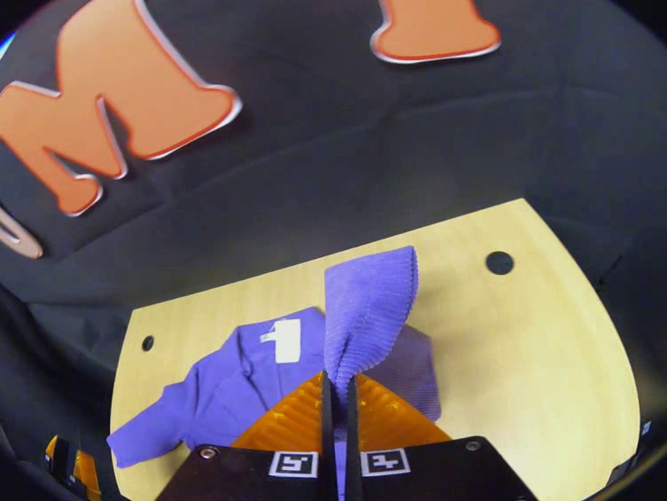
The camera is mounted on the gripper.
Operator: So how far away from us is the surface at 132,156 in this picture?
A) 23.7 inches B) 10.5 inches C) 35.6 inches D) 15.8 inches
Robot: B
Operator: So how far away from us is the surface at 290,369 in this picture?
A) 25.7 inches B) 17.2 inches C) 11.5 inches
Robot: B
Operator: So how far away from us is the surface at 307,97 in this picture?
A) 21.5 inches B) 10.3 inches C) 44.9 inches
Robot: B
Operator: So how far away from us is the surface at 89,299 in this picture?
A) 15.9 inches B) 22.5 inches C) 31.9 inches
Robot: B
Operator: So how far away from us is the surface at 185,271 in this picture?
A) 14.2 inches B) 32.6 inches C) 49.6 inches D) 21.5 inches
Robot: D
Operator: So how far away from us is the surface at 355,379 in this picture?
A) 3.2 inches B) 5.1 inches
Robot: B
